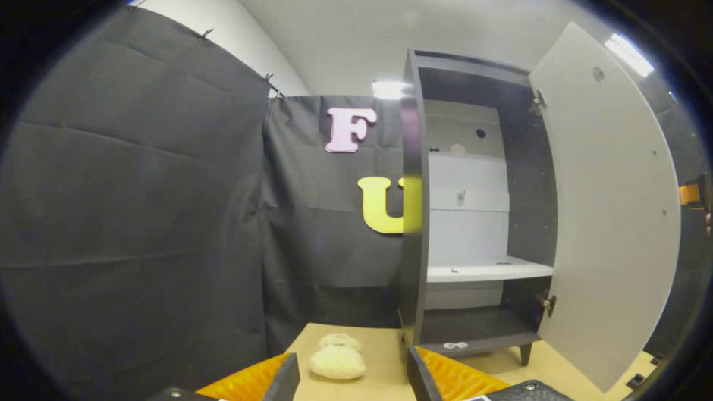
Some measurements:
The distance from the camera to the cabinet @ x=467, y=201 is 0.806 meters.
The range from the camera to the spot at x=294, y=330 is 1.057 meters.
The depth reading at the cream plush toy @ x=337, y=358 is 0.501 meters.
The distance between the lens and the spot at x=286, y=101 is 1.419 meters.
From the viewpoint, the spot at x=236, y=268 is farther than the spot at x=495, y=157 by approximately 0.143 meters.
